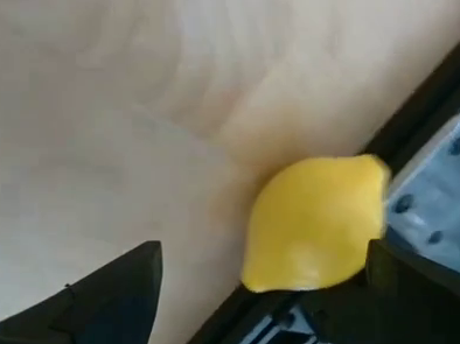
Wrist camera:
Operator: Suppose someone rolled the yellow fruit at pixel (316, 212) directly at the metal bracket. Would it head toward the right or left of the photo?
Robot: right
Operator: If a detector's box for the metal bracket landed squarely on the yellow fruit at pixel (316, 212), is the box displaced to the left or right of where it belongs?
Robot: left
